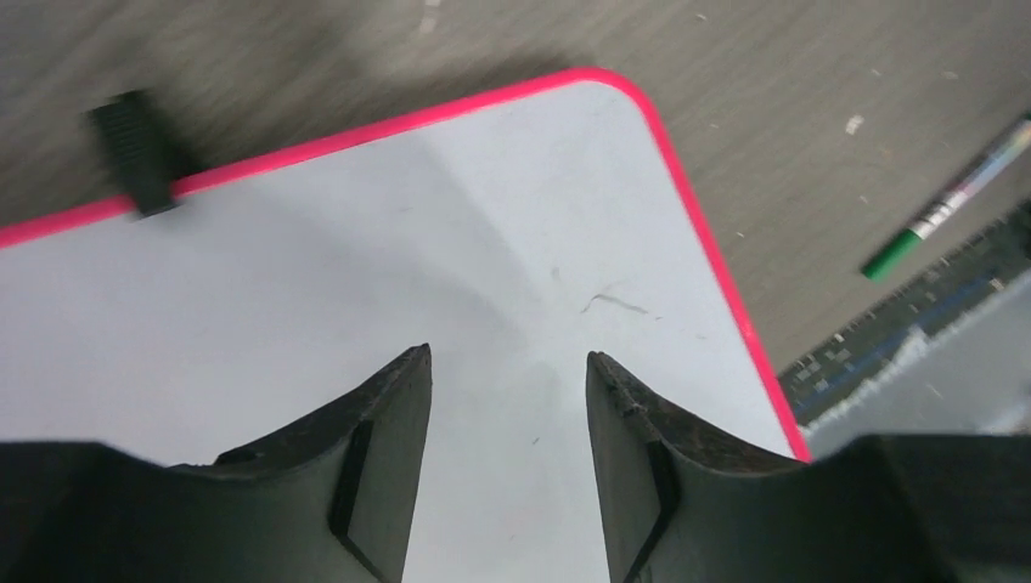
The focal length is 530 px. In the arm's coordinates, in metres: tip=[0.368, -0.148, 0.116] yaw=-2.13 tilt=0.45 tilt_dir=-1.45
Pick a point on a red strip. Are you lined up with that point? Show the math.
Red strip: at (97, 211)
Spot straight below the gripper: (482, 313)
Gap right in the picture ≈ -0.101 m
Gap up in the picture ≈ 0.036 m
Picture right, in the arm's axes = (cos(yaw), sin(yaw)) = (cos(-2.13), sin(-2.13)) = (-0.531, -0.848)
Picture up, in the arm's axes = (-sin(yaw), cos(yaw)) = (0.848, -0.531)
Move = gap right × picture right + gap up × picture up = -0.101 × (-0.531, -0.848) + 0.036 × (0.848, -0.531) = (0.084, 0.067) m
Goal = tip + move = (0.368, -0.148) + (0.084, 0.067) = (0.452, -0.081) m
Length of the move = √(0.084² + 0.067²) = 0.107 m
Lined up (within 0.02 m)? 0.107 ≥ 0.02, so no
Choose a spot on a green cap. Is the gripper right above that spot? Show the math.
Green cap: at (907, 239)
Spot straight below the gripper: (482, 313)
Gap right in the picture ≈ 0.331 m
Gap up in the picture ≈ -0.073 m, after correcting for the viewing angle (in raw pixels, the point is above the landing spot)
Picture right, in the arm's axes = (cos(yaw), sin(yaw)) = (cos(-2.13), sin(-2.13)) = (-0.531, -0.848)
Picture up, in the arm's axes = (-sin(yaw), cos(yaw)) = (0.848, -0.531)
Move = gap right × picture right + gap up × picture up = 0.331 × (-0.531, -0.848) + (-0.073) × (0.848, -0.531) = (-0.238, -0.242) m
Goal = tip + move = (0.368, -0.148) + (-0.238, -0.242) = (0.130, -0.390) m
Length of the move = √((-0.238)² + (-0.242)²) = 0.339 m
Lined up (within 0.02 m)? 0.339 ≥ 0.02, so no
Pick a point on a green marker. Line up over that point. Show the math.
Green marker: at (972, 185)
Spot straight below the gripper: (482, 313)
Gap right in the picture ≈ 0.367 m
Gap up in the picture ≈ -0.037 m, after correcting for the viewing angle (in raw pixels, the point is above the landing spot)
Picture right, in the arm's axes = (cos(yaw), sin(yaw)) = (cos(-2.13), sin(-2.13)) = (-0.531, -0.848)
Picture up, in the arm's axes = (-sin(yaw), cos(yaw)) = (0.848, -0.531)
Move = gap right × picture right + gap up × picture up = 0.367 × (-0.531, -0.848) + (-0.037) × (0.848, -0.531) = (-0.226, -0.292) m
Goal = tip + move = (0.368, -0.148) + (-0.226, -0.292) = (0.142, -0.440) m
Length of the move = √((-0.226)² + (-0.292)²) = 0.369 m
Lined up to begin with (within 0.02 m)? 0.369 ≥ 0.02, so no
